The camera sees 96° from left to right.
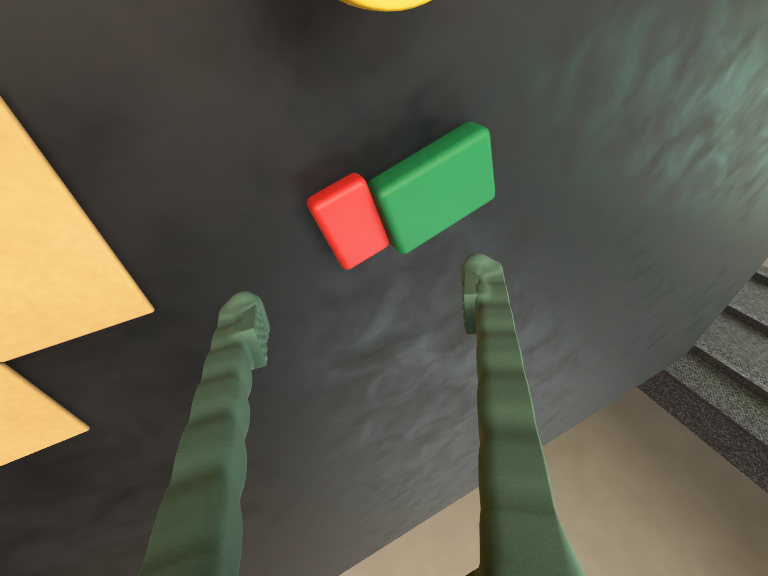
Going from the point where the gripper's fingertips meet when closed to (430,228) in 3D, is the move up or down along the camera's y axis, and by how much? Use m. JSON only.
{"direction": "up", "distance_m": 0.047}

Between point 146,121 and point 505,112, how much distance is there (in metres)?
0.23

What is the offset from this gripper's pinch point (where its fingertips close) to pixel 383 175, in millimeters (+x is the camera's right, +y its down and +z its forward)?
(10, -78, 56)

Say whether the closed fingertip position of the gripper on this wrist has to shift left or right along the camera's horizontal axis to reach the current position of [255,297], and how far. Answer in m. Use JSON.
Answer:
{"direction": "left", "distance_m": 0.050}

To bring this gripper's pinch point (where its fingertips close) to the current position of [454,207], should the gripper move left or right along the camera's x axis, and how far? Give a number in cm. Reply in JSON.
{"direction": "right", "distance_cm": 6.2}

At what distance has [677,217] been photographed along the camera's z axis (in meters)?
0.50

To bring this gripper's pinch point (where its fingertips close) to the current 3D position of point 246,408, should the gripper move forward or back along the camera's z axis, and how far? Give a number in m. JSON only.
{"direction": "back", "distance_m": 0.067}

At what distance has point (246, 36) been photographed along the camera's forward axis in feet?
0.53

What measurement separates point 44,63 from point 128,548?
44.2cm

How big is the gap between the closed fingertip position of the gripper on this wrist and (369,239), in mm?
79

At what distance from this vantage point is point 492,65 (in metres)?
0.23

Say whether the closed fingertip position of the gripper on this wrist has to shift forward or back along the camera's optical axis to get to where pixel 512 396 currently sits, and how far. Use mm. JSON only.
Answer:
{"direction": "back", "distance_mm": 93}

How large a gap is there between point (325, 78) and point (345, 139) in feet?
0.11

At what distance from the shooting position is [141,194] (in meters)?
0.18

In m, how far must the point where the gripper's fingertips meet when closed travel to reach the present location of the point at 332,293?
0.11

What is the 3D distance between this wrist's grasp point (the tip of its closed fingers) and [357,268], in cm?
10.6

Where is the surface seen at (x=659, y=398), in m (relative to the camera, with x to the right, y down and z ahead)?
(1.094, 0.439, 1.369)

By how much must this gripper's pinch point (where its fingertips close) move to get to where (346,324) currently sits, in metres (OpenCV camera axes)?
(-0.023, 0.030, 0.137)

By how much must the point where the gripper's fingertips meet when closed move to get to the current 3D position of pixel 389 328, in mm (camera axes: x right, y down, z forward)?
(16, 37, 169)

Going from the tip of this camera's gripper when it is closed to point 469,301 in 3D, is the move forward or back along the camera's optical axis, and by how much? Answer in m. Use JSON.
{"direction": "back", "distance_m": 0.039}
